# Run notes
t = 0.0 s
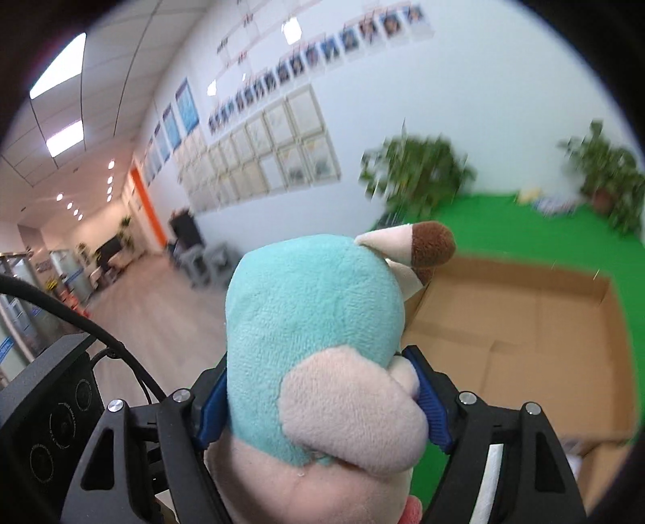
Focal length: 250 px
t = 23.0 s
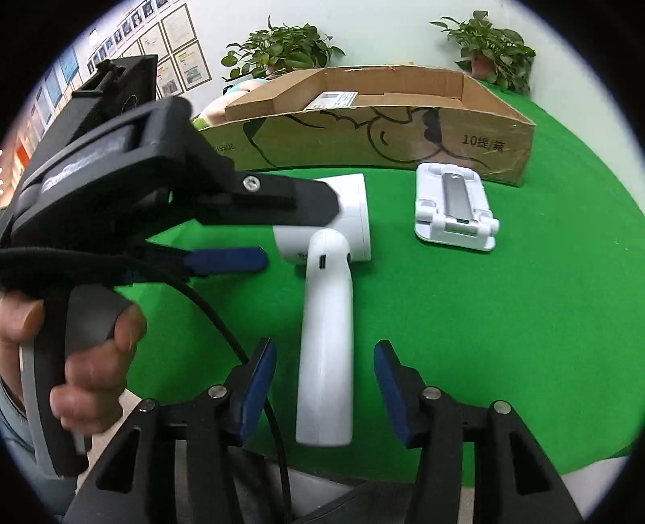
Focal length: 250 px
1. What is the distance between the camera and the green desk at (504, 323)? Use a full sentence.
The green desk at (504, 323) has a depth from the camera of 12.5 cm.
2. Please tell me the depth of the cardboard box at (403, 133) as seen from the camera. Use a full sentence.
From where the picture was taken, the cardboard box at (403, 133) is about 19.7 cm away.
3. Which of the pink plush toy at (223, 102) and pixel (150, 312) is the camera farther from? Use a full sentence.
Comparing how far the pink plush toy at (223, 102) and pixel (150, 312) are from the camera, the farther is the pink plush toy at (223, 102).
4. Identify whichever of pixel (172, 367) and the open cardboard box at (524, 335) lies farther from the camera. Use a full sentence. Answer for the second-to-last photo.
Between the open cardboard box at (524, 335) and pixel (172, 367), the one that lies farther from the camera is pixel (172, 367).
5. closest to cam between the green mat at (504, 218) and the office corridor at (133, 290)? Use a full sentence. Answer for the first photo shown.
Comparing how far the green mat at (504, 218) and the office corridor at (133, 290) are from the camera, the nearer is the green mat.
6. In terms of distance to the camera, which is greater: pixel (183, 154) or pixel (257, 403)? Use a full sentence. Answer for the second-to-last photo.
Checking pixel (183, 154) against pixel (257, 403), the farther from the camera turns out to be pixel (183, 154).
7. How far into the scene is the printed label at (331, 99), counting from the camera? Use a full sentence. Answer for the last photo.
The depth of the printed label at (331, 99) is 29.7 cm.
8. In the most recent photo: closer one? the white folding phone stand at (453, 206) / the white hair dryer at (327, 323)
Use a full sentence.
From the camera's viewpoint, the closer of the white folding phone stand at (453, 206) and the white hair dryer at (327, 323) is the white hair dryer.
